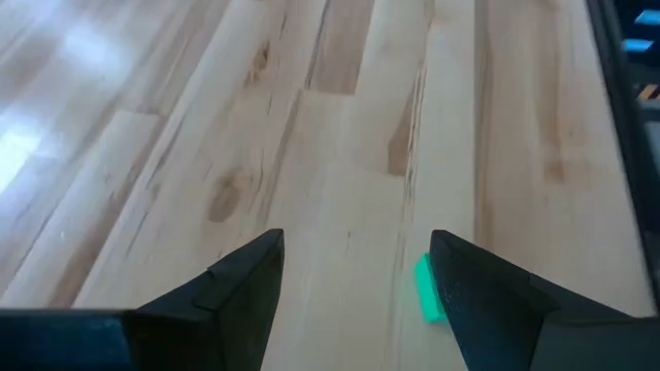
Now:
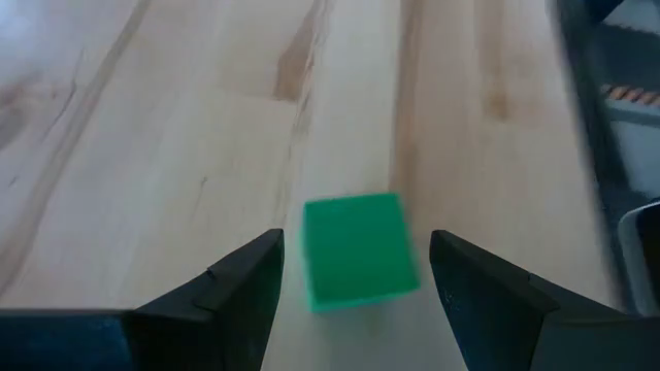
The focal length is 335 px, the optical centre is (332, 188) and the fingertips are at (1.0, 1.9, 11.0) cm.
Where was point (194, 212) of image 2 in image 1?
[345, 256]
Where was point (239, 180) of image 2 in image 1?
[371, 234]
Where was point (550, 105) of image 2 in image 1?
[601, 168]
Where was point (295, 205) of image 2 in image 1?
[409, 250]
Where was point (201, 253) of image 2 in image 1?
[352, 284]
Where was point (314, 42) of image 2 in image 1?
[412, 129]
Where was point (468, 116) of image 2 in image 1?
[532, 182]
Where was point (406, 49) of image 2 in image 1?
[481, 129]
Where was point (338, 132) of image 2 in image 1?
[435, 197]
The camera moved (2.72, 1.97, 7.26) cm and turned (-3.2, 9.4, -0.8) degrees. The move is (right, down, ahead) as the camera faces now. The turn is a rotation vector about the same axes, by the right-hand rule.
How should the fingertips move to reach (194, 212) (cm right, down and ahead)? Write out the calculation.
Same point in image 1: (345, 256)
Lens distortion: small
Corrected for the turn = (345, 256) rotated by (3.2, -9.4, 0.8) degrees = (289, 237)
Shift in x = 289 - 194 = 95 px
Pixels from centre = 289 - 332 = -43 px
Depth = (focal length * move right - pixels from centre * move ahead) / shift = (335 * 2.72 - (-43) * 7.26) / 95 = (911.2 - (-312.18)) / 95 = 1223.38 / 95 = 12.9 cm
Right of the camera = (x - centre x) * depth / focal length = (194 - 332) * 12.9 / 335 = -5.3 cm
Down from the camera = (y - centre y) * depth / focal length = (212 - 188) * 12.9 / 335 = 0.9 cm
Offset = (right, down, depth) - fingertips = (-5.3, 0.9, 12.9) - (1.0, 1.9, 11.0) = (-6.3, -1.0, 1.9) cm
Would the fingertips close on that exact spot? no
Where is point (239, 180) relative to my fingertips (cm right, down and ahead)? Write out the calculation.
Same point in image 1: (371, 234)
Lens distortion: small
Corrected for the turn = (371, 234) rotated by (3.2, -9.4, 0.8) degrees = (315, 215)
Shift in x = 315 - 239 = 76 px
Pixels from centre = 315 - 332 = -17 px
Depth = (focal length * move right - pixels from centre * move ahead) / shift = (335 * 2.72 - (-17) * 7.26) / 76 = (911.2 - (-123.42)) / 76 = 1034.62 / 76 = 13.6 cm
Right of the camera = (x - centre x) * depth / focal length = (239 - 332) * 13.6 / 335 = -3.8 cm
Down from the camera = (y - centre y) * depth / focal length = (180 - 188) * 13.6 / 335 = -0.3 cm
Offset = (right, down, depth) - fingertips = (-3.8, -0.3, 13.6) - (1.0, 1.9, 11.0) = (-4.8, -2.2, 2.6) cm
Would the fingertips close on that exact spot? no
